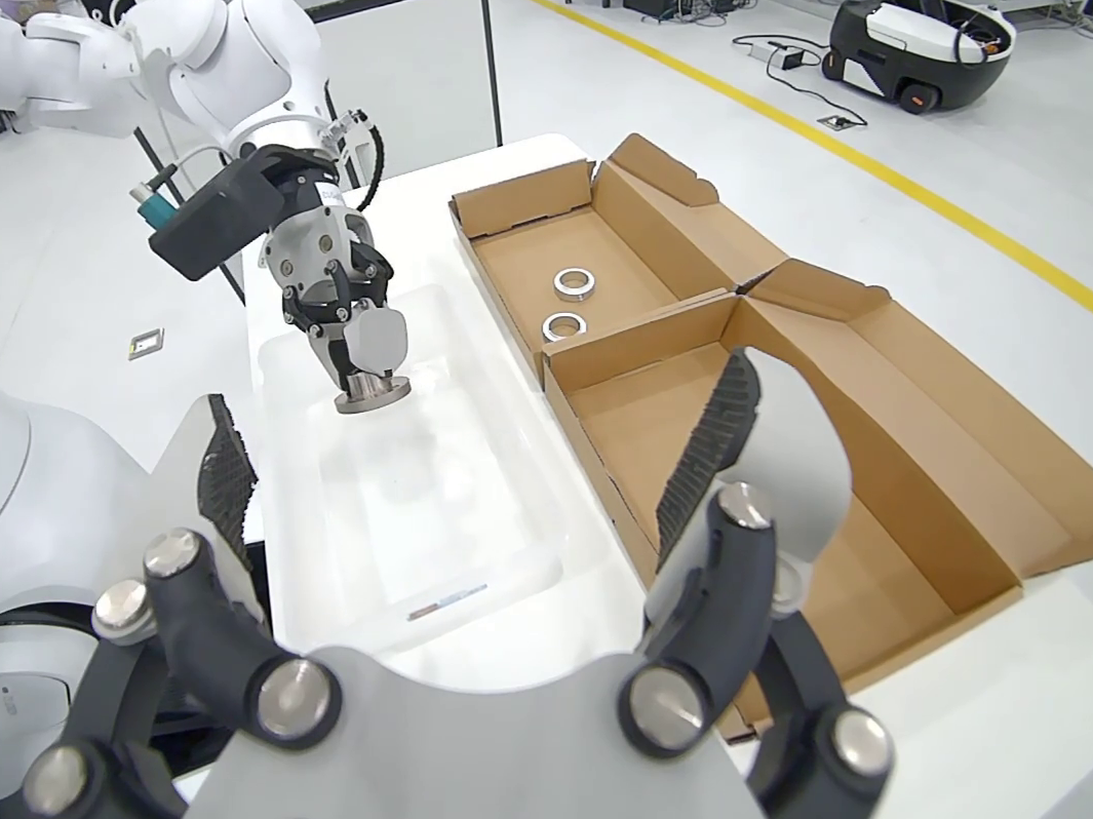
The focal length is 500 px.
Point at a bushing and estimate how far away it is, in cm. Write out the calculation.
Location: (373, 392)
Edge pixels: (334, 399), (408, 381)
Apparent span = √((408 − 334)² + (399 − 381)²) = 76 px
True span ≈ 5.5 cm
Distance from the camera = focal length × true span / apparent span = 500 × 5.5 / 76 = 36.2 cm
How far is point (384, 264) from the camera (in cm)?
34.3
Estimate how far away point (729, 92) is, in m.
2.359
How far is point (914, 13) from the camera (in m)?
2.014
